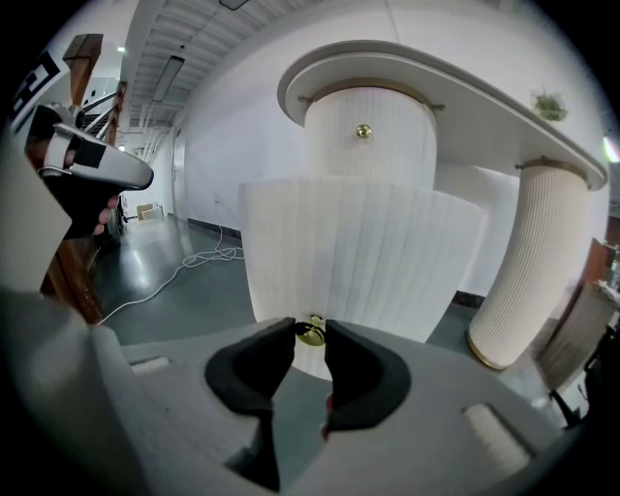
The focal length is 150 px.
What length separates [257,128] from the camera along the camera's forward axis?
966 millimetres

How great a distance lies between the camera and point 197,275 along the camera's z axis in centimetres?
79.4

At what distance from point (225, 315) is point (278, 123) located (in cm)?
125.7

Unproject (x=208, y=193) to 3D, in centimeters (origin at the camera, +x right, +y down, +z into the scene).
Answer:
(-127.9, -69.8, 157.1)

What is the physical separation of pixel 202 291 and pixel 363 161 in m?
0.901

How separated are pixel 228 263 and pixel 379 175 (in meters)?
1.035

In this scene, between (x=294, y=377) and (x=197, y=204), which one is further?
(x=197, y=204)

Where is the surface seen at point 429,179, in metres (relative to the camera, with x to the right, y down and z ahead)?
(0.267, -0.154, 0.257)

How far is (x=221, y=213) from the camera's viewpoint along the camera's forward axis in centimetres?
150.7

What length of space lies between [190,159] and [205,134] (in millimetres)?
654

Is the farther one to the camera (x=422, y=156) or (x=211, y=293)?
(x=211, y=293)

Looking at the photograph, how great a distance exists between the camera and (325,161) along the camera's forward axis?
283 millimetres

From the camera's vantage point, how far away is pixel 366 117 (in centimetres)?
21.0

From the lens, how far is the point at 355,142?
0.236 meters

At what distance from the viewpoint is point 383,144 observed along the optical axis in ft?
0.722

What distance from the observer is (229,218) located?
1443 millimetres

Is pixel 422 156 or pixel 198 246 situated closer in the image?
pixel 422 156
